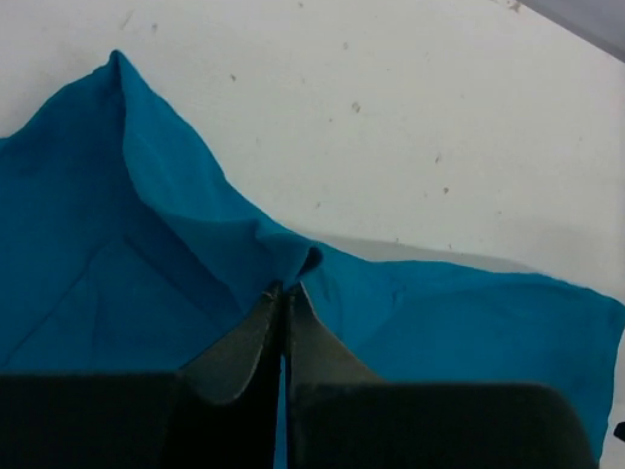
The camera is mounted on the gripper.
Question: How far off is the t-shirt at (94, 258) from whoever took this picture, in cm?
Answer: 25.1 cm

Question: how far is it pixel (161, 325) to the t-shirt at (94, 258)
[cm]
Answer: 5.2 cm

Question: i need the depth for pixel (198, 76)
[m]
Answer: 0.292 m

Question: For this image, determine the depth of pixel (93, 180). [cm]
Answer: 25.3 cm

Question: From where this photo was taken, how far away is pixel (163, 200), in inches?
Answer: 9.8 in

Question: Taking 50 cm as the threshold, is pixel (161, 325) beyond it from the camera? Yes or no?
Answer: no

